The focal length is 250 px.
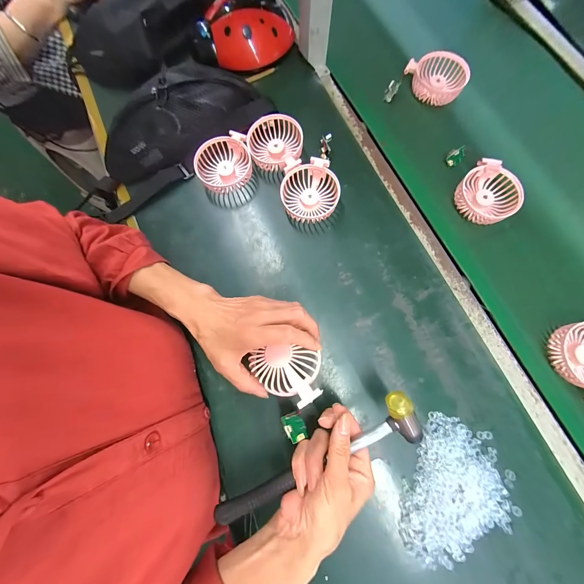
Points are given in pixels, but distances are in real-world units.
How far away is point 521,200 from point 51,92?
41.63 inches

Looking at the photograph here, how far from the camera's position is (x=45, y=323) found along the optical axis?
0.195m

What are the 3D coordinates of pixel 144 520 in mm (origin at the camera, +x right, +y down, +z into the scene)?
(-121, 187, 202)

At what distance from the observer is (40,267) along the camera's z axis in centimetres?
22.3

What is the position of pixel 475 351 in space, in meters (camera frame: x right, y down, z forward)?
(0.254, 0.082, 0.341)

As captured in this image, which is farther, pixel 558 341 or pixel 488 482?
pixel 558 341

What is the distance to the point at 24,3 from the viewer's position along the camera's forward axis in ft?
1.572

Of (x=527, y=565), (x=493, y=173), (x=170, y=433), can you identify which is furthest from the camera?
(x=493, y=173)

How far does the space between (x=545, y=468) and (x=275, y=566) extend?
1.119 feet

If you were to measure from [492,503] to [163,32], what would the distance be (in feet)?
2.942

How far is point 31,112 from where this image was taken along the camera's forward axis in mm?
693

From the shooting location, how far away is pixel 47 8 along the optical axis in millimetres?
475

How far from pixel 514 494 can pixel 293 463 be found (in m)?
0.286

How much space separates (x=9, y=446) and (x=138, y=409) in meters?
0.083

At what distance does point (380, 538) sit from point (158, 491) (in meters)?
0.272

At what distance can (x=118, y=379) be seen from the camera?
218mm

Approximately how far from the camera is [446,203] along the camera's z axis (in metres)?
0.411

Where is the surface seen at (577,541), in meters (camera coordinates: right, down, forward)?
(0.331, 0.289, 0.286)

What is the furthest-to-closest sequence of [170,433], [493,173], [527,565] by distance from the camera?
[493,173]
[527,565]
[170,433]

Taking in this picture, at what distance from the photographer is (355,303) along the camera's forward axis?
0.365 m

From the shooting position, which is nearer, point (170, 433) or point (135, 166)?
point (170, 433)

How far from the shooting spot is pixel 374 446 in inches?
12.77

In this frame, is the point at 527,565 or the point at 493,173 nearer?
the point at 527,565
